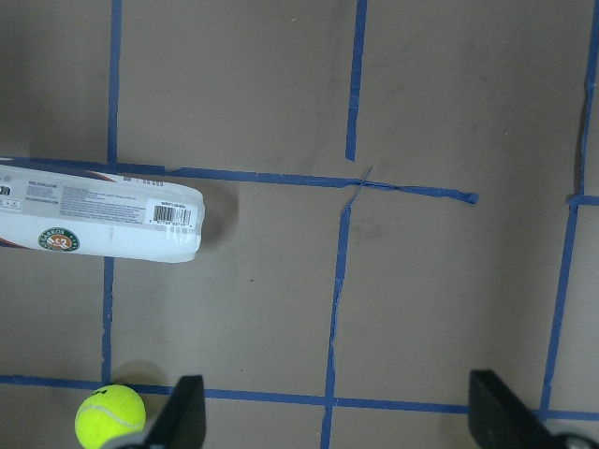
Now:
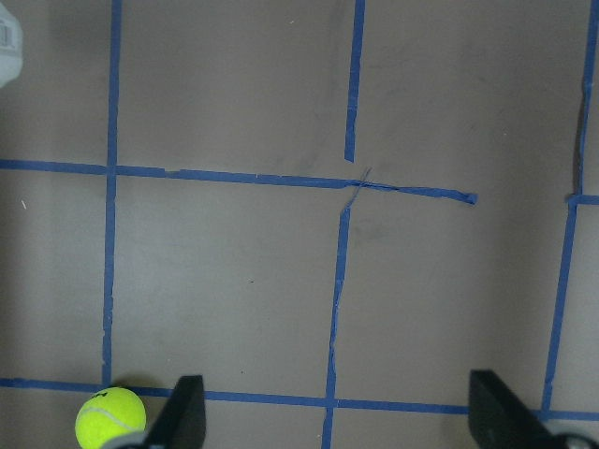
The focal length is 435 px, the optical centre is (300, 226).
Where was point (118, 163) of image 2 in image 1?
[118, 161]
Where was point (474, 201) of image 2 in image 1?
[474, 201]
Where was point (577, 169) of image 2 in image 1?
[578, 170]
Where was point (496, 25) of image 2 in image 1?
[498, 24]
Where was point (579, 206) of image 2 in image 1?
[580, 206]
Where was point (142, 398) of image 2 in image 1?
[142, 395]
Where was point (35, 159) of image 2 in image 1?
[34, 156]
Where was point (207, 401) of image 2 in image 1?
[207, 399]
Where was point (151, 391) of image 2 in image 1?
[150, 389]
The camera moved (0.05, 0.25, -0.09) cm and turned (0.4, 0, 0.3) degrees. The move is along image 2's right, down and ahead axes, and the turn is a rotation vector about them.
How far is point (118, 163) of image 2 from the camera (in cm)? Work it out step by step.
In image 1: (118, 161)
Lens distortion: small
Without the rotation = (118, 161) rotated by (-0.4, 0, -0.3) degrees = (118, 165)
Parallax in y = 165 - 163 = 2 px, too small to triangulate
Depth by eye ~ 44.7 cm
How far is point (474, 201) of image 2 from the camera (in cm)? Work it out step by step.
In image 1: (474, 201)
Lens distortion: small
Without the rotation = (474, 201) rotated by (-0.4, 0, -0.3) degrees = (474, 203)
Parallax in y = 203 - 201 = 2 px, too small to triangulate
Depth by eye ~ 45.0 cm
